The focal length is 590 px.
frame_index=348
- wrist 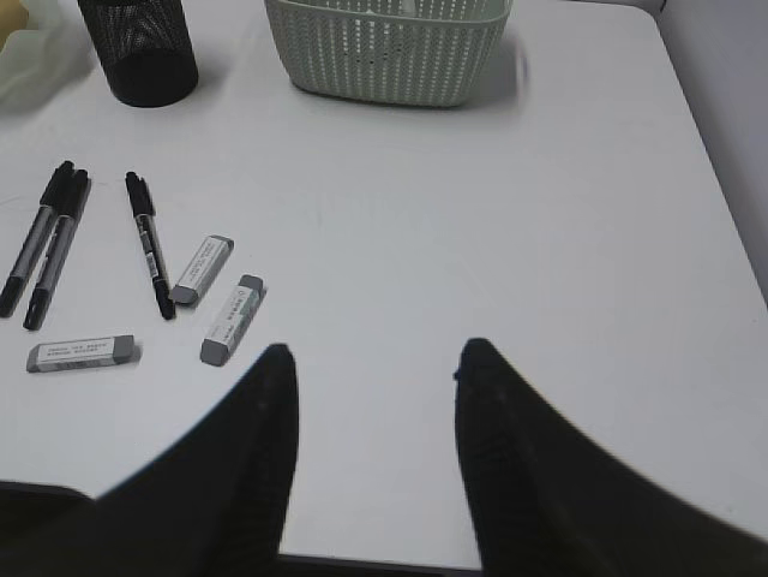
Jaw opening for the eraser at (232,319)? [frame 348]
About 2.0 cm.
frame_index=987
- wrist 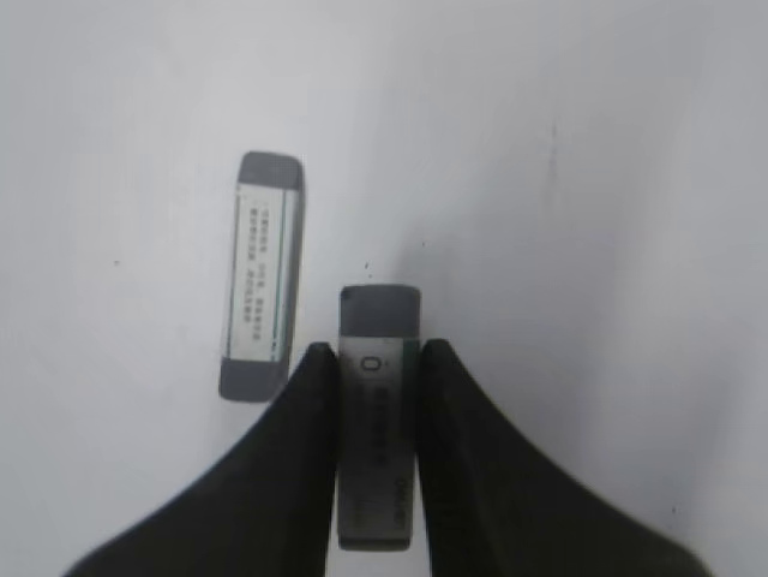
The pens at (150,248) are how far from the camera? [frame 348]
I'd estimate 39.8 cm.
